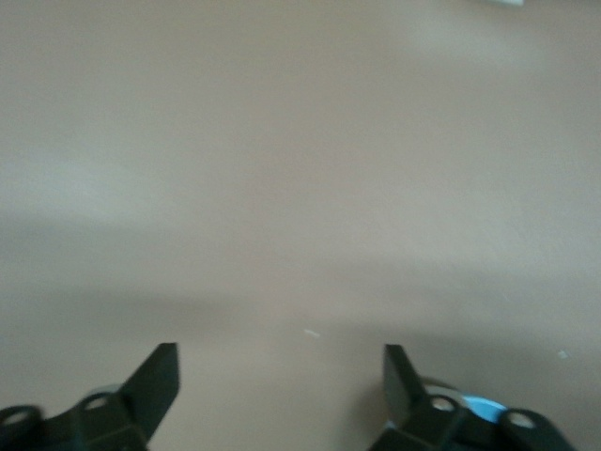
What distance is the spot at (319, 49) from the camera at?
12.8 inches

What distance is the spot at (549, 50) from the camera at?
13.5 inches

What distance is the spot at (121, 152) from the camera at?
12.2 inches

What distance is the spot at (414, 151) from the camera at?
13.0 inches

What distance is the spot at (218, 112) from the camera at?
12.5 inches

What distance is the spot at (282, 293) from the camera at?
12.5 inches

